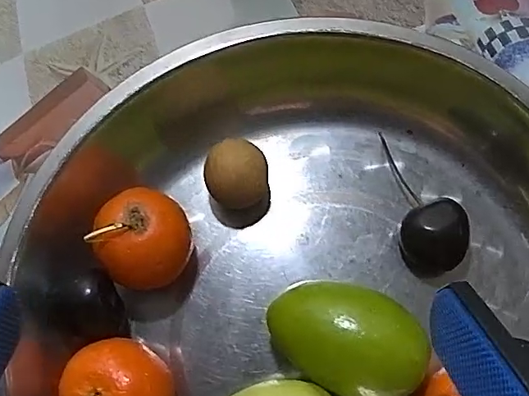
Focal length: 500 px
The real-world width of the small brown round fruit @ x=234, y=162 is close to 23 mm.
